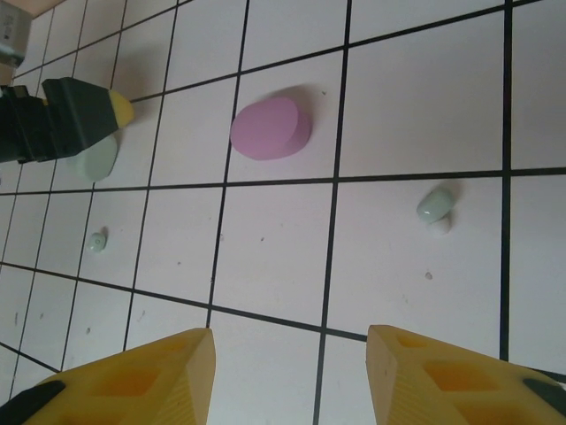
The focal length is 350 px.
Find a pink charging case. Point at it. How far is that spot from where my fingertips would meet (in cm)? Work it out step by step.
Where the fingertips would meet: at (290, 345), depth ≈ 9.3 cm
Pink charging case: at (270, 128), depth ≈ 24.7 cm
Ahead = object depth − fingertip depth = 24.7 − 9.3 = 15.4 cm
Right of the fingertips ≈ -1.1 cm
Down from the fingertips ≈ -9.6 cm
Distance = √(ahead² + right² + down²) = √(15.4² + (-1.1)² + (-9.6)²) = 18.2 cm
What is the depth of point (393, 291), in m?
0.21
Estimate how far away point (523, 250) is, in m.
0.18
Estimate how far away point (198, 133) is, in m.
0.32
